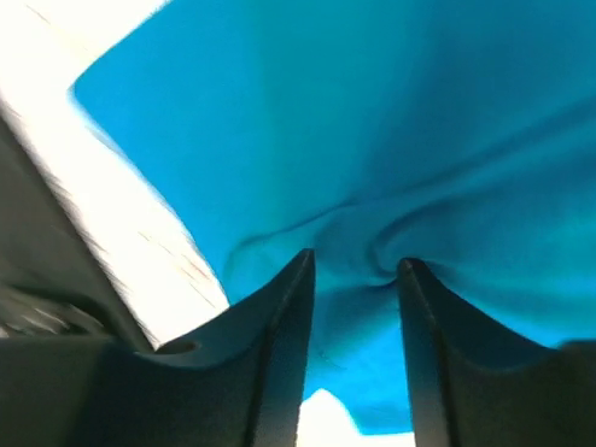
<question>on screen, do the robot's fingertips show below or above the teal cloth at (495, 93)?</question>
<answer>below</answer>
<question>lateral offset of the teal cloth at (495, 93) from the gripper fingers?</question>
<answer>3.2 cm right</answer>
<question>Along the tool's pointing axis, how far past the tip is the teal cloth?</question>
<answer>0.7 cm</answer>
